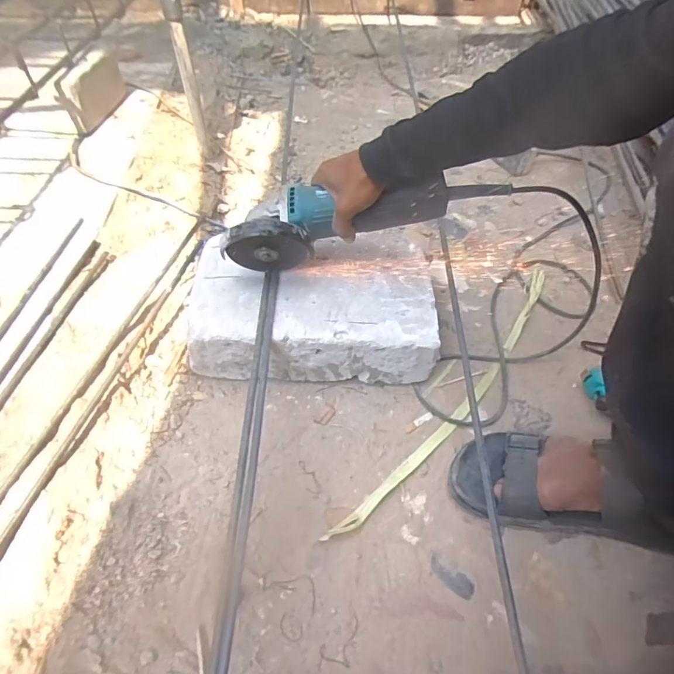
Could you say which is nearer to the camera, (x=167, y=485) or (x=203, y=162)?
(x=167, y=485)

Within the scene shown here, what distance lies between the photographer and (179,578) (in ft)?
1.48

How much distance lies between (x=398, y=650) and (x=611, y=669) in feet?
0.64

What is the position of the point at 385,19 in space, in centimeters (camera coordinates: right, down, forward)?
(14.6, -95.7, 133.2)

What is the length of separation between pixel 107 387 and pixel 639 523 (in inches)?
24.29

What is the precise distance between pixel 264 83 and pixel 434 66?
0.49 metres

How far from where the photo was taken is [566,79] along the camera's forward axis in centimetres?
37.3

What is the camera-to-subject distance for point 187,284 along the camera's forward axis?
0.71m

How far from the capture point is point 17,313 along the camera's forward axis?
1.973ft

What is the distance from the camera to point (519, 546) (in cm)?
48.1

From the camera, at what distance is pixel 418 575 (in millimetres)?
461

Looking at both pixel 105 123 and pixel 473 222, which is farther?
pixel 105 123

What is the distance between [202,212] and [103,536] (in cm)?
56.6

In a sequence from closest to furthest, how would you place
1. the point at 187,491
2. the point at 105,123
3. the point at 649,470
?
the point at 649,470
the point at 187,491
the point at 105,123

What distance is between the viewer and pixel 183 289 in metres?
0.70

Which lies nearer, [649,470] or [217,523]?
[649,470]

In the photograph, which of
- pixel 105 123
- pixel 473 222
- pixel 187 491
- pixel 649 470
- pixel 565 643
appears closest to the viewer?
pixel 649 470

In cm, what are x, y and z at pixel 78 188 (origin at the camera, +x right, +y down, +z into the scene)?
(-45.4, -26.1, 77.7)

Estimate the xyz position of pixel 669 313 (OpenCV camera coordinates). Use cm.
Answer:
(22.3, -1.6, 29.7)

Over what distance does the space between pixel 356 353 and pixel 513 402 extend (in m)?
0.23

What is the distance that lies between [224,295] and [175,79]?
81.3 centimetres

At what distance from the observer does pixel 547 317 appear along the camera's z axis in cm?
68.1

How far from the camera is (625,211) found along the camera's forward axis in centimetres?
84.6
